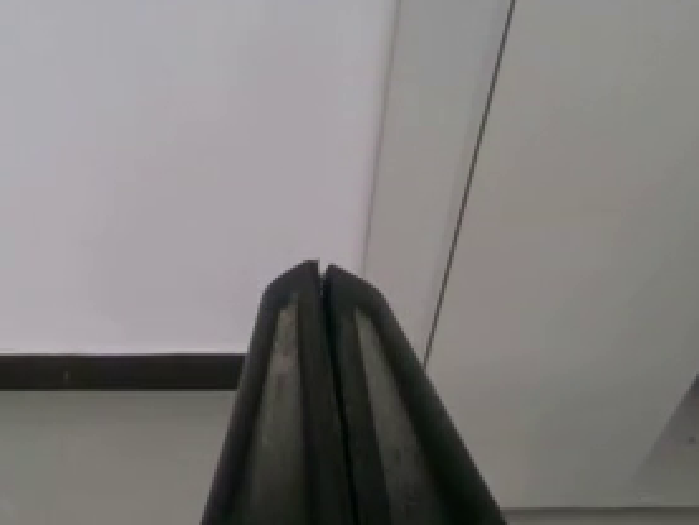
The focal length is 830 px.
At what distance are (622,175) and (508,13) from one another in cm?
15.9

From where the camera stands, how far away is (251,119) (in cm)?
86.5

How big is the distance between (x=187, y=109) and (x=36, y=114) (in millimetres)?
156

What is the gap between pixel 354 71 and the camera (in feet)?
2.768

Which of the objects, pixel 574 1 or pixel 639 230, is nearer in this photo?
pixel 574 1

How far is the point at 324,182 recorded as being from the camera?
0.930 m

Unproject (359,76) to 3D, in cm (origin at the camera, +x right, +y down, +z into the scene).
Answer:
(0.6, -18.4, 84.9)

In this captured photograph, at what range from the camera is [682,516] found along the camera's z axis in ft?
3.517

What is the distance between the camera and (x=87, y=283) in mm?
991

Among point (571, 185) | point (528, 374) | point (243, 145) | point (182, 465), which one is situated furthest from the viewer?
point (182, 465)

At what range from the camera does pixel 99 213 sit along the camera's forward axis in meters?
0.922

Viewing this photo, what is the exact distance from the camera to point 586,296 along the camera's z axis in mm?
682

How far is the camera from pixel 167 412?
3.642 feet

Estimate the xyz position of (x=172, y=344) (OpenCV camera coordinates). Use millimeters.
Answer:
(-238, 109, 1082)

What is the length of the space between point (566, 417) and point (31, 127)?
608mm

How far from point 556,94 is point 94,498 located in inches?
30.09

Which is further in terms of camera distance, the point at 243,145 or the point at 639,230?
the point at 243,145

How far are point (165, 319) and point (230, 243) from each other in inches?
6.02

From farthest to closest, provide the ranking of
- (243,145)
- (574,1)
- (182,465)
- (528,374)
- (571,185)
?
1. (182,465)
2. (243,145)
3. (528,374)
4. (571,185)
5. (574,1)

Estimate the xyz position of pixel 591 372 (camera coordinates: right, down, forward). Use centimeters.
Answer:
(21.1, 9.8, 75.6)

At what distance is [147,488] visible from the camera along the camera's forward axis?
1028 millimetres

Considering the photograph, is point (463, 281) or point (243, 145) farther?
point (243, 145)

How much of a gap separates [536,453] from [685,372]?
162mm
